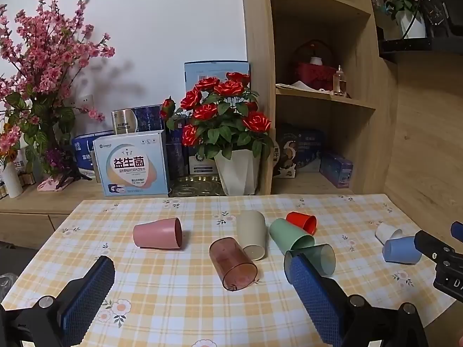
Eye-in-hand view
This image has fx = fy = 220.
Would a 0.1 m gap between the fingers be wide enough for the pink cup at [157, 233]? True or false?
true
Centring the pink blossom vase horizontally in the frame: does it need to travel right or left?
right
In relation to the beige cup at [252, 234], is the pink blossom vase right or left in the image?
left
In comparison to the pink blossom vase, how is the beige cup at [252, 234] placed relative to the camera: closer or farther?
closer
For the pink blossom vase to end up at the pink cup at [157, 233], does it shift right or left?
right
